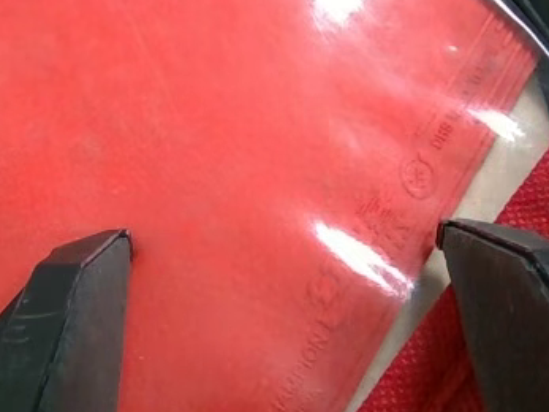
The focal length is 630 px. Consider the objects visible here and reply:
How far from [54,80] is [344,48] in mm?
60

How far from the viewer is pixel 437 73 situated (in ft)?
0.442

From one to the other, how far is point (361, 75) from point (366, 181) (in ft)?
0.079

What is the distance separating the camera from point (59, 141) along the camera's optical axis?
11.4cm

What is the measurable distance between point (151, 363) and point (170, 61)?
0.194 ft

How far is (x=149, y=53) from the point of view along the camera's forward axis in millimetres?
124

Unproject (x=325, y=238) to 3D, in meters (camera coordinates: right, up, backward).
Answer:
(0.009, -0.006, -0.117)

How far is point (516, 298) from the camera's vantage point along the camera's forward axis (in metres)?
0.085

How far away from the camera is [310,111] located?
0.126 meters

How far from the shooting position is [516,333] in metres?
0.085

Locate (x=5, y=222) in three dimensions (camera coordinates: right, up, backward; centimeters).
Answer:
(-4.8, -0.3, -10.7)

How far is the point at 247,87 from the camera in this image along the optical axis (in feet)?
0.411

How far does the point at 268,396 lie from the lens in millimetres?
107

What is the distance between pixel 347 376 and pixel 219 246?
0.032m
